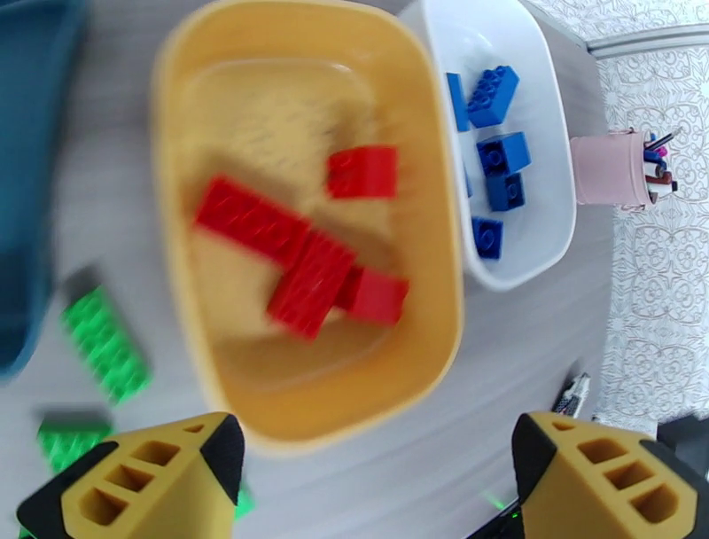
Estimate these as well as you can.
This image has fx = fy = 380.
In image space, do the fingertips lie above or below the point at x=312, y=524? above
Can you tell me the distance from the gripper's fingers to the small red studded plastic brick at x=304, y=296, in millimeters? 141 mm
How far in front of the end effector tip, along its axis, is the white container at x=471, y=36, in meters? 0.313 m
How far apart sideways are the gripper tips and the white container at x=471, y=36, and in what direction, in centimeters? right 10.2 cm
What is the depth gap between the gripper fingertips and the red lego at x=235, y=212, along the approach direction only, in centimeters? 12.9 cm
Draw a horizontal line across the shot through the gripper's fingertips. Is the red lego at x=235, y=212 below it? no
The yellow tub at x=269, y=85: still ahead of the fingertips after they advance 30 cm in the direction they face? no
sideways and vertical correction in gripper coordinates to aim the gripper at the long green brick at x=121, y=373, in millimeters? left 142 mm / down 49 mm
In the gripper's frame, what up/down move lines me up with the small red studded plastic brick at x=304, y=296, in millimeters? down 36 mm
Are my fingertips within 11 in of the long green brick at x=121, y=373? yes
